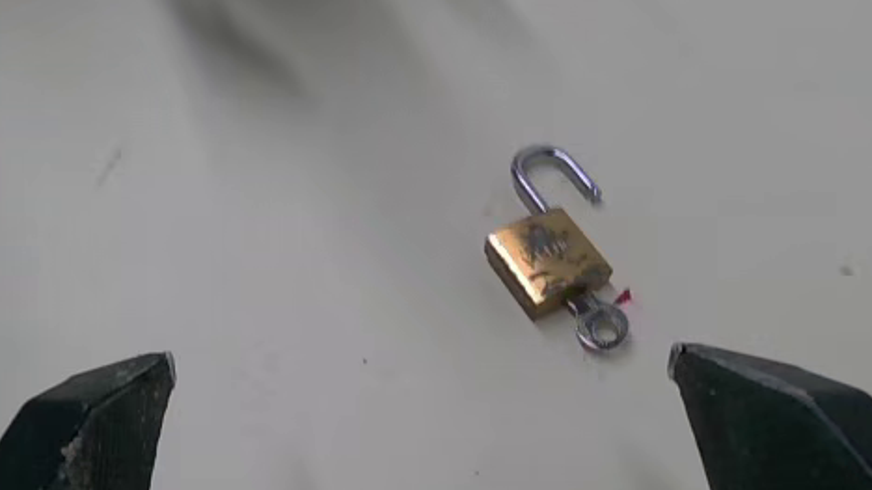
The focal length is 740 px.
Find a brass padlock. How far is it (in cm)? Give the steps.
Location: (548, 263)
Endpoints: (492, 264), (592, 243)
Apparent size = √((592 − 492)² + (264 − 243)²) = 102 px
Physical size ≈ 2.5 cm
Depth = focal length × physical size ÷ apparent size = 740 × 2.5 ÷ 102 = 18.1 cm
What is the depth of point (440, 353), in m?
0.18
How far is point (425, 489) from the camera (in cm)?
16.3
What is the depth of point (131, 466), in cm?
8.5
